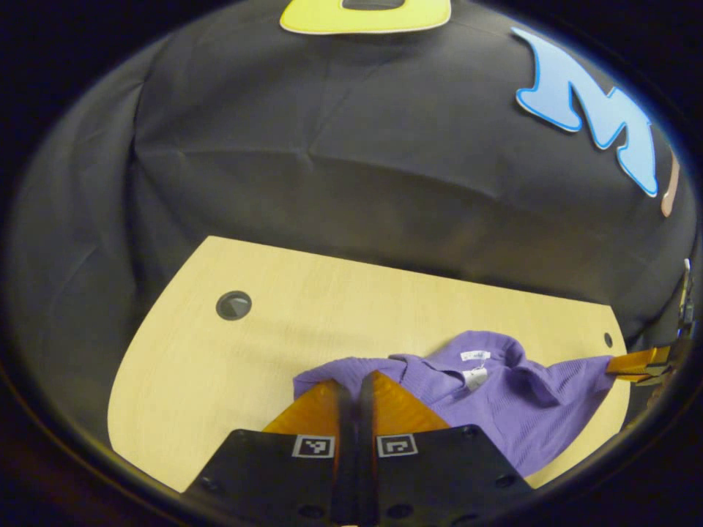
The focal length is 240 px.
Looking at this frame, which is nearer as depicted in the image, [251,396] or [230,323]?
[251,396]

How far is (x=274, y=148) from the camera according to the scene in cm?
35.5

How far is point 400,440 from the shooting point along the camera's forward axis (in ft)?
0.21

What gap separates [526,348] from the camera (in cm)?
31.8

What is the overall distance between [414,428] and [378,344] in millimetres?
258

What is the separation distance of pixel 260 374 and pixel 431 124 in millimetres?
477

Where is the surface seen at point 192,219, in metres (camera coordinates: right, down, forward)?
(-0.417, -0.135, 0.502)

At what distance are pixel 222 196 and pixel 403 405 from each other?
52.8 cm

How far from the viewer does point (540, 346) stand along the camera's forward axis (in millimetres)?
320

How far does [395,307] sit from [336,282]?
0.12 meters

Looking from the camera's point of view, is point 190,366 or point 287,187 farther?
point 287,187

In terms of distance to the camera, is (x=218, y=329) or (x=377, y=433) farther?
(x=218, y=329)

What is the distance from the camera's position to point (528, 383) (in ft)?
0.74

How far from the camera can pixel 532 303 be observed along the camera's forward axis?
0.41 meters

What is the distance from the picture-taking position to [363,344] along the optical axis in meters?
0.32

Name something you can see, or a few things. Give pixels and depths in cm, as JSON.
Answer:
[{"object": "light wooden table", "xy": [297, 314], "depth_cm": 35.4}, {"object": "white label", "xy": [475, 356], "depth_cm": 28.6}, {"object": "round dark grommet", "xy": [233, 304], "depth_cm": 35.3}, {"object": "purple collared garment", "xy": [509, 395], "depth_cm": 22.8}]

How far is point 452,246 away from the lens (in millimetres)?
413

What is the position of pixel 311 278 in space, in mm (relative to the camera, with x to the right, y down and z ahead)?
(-72, 30, 416)
